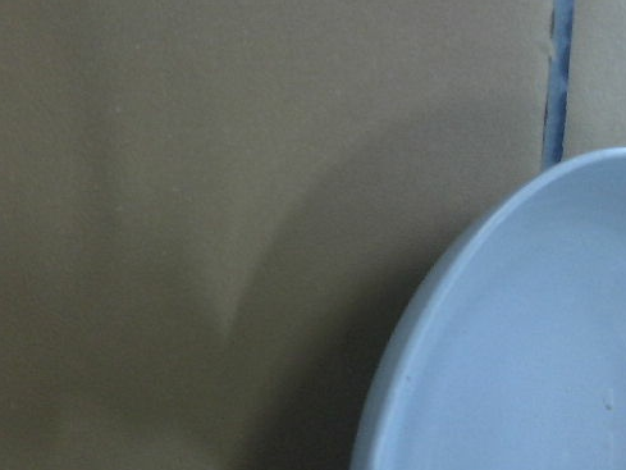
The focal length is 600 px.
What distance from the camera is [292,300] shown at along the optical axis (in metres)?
0.162

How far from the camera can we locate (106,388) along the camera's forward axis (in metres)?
0.141

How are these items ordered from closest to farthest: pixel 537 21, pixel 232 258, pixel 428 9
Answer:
pixel 232 258
pixel 428 9
pixel 537 21

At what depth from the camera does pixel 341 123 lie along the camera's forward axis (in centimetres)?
16.4

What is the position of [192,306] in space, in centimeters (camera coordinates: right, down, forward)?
(-3.0, 1.8, 14.9)

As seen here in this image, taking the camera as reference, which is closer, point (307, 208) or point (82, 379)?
point (82, 379)

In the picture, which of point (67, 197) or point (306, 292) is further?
point (306, 292)

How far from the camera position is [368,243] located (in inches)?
6.74

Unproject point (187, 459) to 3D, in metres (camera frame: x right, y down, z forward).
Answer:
(-0.032, 0.056, 0.151)

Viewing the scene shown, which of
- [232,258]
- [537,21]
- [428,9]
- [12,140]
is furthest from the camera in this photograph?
[537,21]

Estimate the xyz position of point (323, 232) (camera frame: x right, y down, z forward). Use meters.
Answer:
(0.003, -0.001, 0.164)

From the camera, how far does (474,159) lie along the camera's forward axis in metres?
0.188

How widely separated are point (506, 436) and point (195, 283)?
116mm

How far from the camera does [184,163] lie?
145mm

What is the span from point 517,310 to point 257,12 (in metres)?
0.122

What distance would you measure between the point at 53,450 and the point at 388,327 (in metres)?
0.093

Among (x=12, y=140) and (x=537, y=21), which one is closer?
(x=12, y=140)

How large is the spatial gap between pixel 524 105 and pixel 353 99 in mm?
66

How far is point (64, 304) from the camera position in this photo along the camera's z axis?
0.135 metres

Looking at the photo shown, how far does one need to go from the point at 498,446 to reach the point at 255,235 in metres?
0.108

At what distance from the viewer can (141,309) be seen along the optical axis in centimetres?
14.3

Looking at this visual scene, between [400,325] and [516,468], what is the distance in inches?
2.65

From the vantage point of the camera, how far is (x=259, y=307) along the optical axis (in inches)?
6.19
